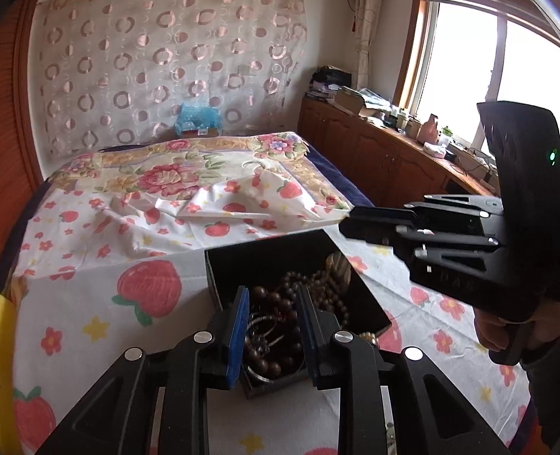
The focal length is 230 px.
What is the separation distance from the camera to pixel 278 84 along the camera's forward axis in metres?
1.78

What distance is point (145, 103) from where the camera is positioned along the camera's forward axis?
1416 mm

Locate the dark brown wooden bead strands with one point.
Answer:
(274, 307)

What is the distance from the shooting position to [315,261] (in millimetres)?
257

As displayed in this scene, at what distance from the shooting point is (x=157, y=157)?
101.9cm

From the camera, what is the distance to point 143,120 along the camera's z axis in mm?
1493

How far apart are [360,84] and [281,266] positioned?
6.854 ft

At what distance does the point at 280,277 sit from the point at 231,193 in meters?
0.67

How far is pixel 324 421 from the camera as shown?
5.71 inches

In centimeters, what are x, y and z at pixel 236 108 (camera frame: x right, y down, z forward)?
(-36.8, -102.8, 180.0)

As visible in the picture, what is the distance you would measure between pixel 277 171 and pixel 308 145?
0.38 metres

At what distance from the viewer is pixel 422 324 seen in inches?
9.24

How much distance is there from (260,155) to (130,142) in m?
1.23

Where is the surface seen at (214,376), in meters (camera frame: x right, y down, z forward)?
(-0.021, 0.049, 0.063)

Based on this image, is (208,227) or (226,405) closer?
(226,405)

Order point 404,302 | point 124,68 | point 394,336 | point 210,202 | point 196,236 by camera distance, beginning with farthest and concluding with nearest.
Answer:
1. point 124,68
2. point 210,202
3. point 196,236
4. point 404,302
5. point 394,336

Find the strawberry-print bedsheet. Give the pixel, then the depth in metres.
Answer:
(85, 318), 0.165 metres

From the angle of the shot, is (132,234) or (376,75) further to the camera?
(376,75)

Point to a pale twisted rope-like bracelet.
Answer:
(336, 267)

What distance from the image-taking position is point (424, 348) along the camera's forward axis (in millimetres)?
208

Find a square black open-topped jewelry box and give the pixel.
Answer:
(274, 265)
